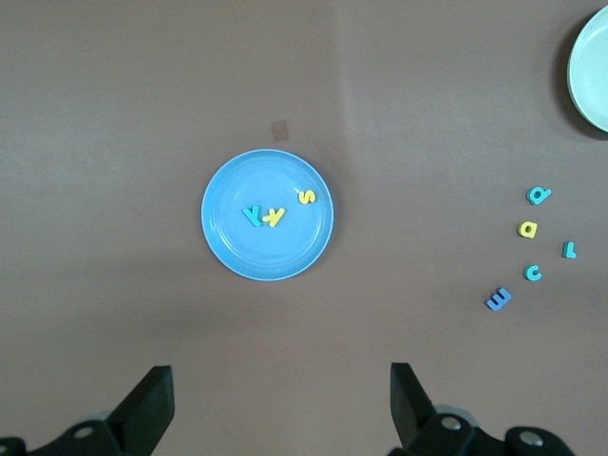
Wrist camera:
> What depth would a depth sensor at the camera report for point (125,199)?
1: 30.3 cm 2: 56.8 cm 3: 106.7 cm
2
> Point (351,298) is how far from the camera?
1: 59.2 cm 2: 38.4 cm
1
> Point (590,66) — depth?
1: 24.8 cm 2: 11.4 cm 3: 54.2 cm 4: 5.2 cm
3
> Not the pixel distance, the real one: how far is point (590,66) from point (474,225)?
1: 28.5 cm 2: 44.8 cm
1
> the depth at point (471,420)?
1: 62.1 cm 2: 32.5 cm
1
